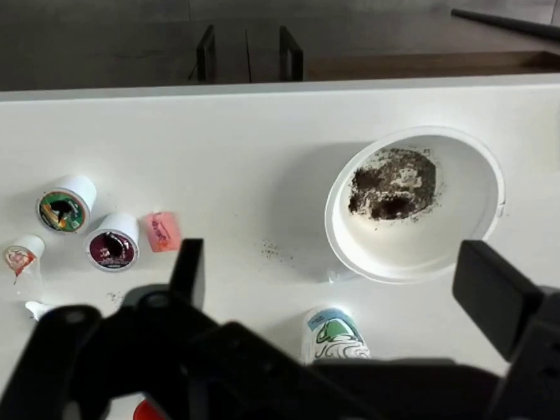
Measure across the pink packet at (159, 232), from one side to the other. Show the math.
Real size ≈ 3.1 cm
Edge pixels: (148, 235), (178, 229)
Apparent size = √((178 - 148)² + (235 - 229)²) = 31 px
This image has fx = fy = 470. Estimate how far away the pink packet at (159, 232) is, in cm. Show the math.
Distance = focal length × real size / apparent size = 470 × 3.1 / 31 = 47.0 cm
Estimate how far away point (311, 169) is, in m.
0.442
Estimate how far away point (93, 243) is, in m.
0.429
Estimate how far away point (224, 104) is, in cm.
41.3
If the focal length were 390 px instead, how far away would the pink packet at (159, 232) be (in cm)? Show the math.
Distance = focal length × real size / apparent size = 390 × 3.1 / 31 = 39.0 cm
